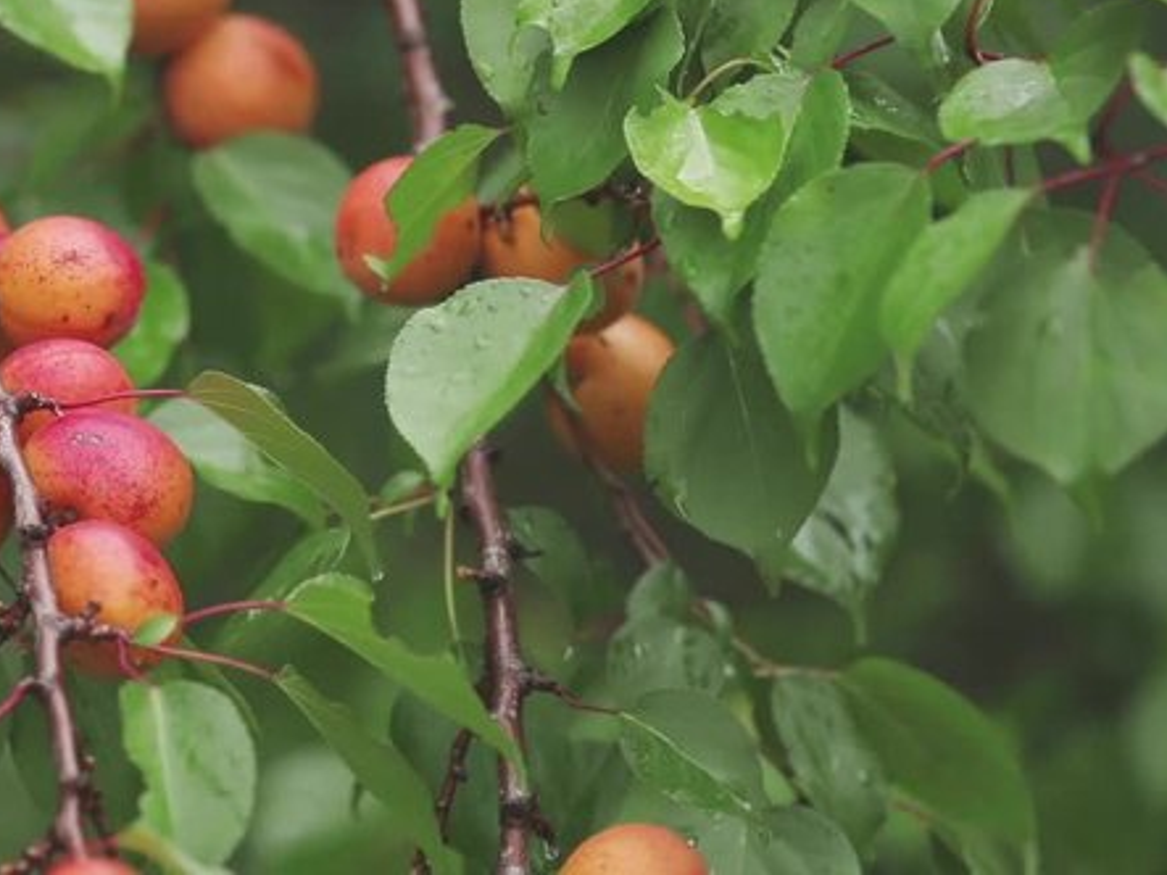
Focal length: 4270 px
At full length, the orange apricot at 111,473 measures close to 4.0 centimeters.
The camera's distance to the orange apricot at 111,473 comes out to 94.9 centimeters.
